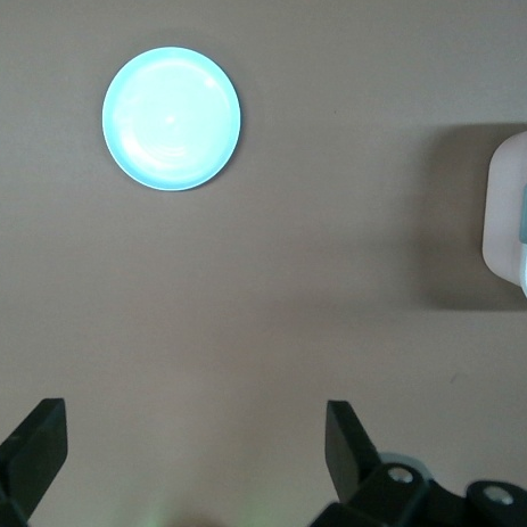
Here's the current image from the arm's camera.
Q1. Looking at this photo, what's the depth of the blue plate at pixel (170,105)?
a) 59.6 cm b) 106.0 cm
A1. a

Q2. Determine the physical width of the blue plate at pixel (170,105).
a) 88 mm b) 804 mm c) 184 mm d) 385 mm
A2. c

